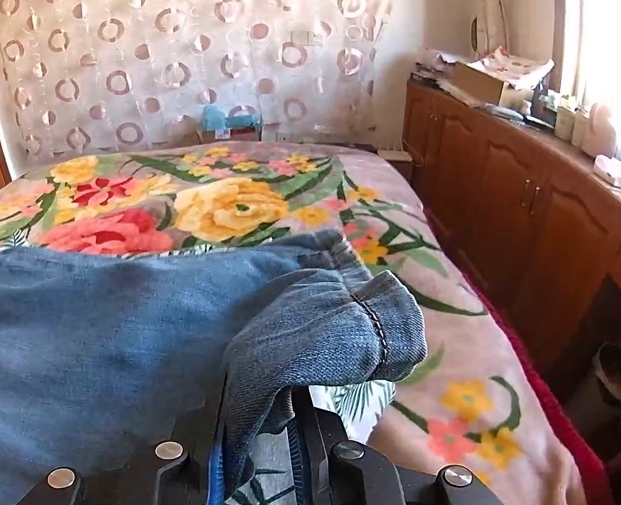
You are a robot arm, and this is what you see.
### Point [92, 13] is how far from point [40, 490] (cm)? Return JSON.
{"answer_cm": 210.7}

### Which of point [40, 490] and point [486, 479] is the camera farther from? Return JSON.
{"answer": "point [486, 479]"}

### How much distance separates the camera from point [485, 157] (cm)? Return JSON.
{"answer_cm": 124.2}

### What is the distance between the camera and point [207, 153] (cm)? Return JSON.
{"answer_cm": 119.8}

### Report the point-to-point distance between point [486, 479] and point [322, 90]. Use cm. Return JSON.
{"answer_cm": 182.0}

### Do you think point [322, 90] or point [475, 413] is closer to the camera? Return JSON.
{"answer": "point [475, 413]"}

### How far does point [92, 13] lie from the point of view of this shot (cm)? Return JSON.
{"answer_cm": 130.5}

